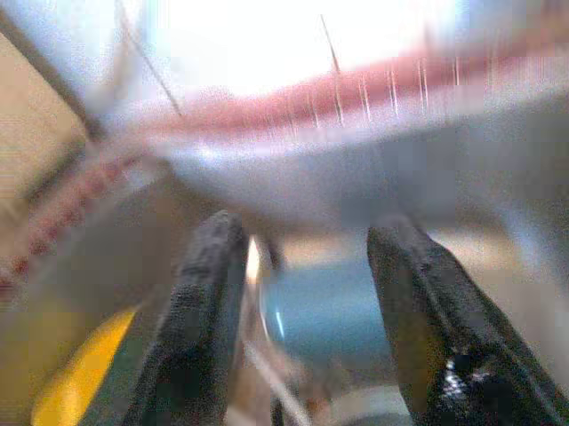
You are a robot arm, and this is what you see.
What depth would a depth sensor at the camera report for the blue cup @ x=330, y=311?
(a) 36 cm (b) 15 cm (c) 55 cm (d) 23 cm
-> (d) 23 cm
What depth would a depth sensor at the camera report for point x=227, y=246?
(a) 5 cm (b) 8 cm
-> (b) 8 cm
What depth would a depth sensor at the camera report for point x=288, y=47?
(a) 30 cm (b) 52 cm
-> (a) 30 cm
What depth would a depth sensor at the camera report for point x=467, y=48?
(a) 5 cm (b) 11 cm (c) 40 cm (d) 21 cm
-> (d) 21 cm
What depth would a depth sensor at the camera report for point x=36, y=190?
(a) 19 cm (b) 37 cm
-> (b) 37 cm
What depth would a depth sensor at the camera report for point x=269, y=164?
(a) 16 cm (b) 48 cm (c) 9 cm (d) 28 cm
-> (d) 28 cm
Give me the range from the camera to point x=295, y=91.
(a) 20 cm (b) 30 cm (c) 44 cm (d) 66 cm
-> (b) 30 cm
